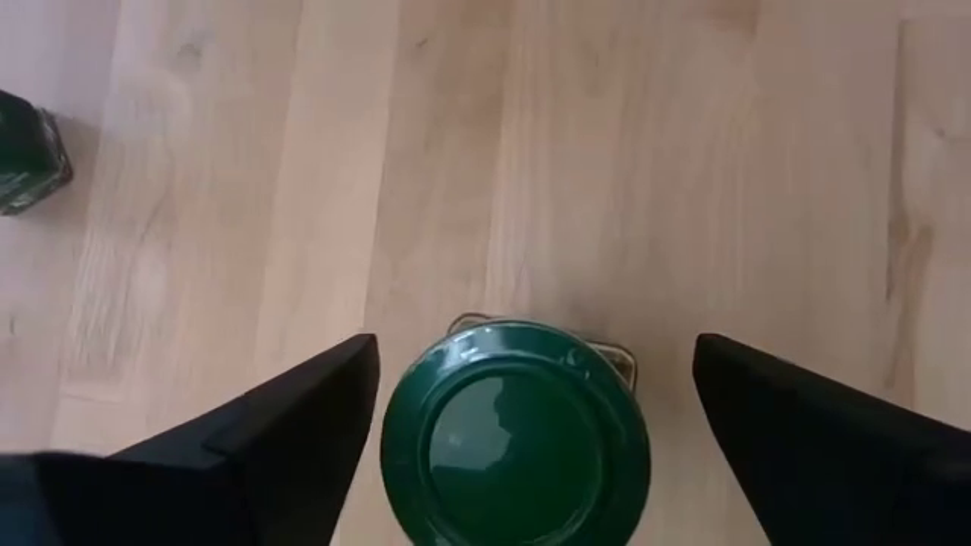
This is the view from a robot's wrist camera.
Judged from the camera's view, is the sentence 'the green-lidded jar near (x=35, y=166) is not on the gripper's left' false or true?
false
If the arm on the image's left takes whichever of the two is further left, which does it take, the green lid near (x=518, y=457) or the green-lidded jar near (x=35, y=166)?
the green-lidded jar
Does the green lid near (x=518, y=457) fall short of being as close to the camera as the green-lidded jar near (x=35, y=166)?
no
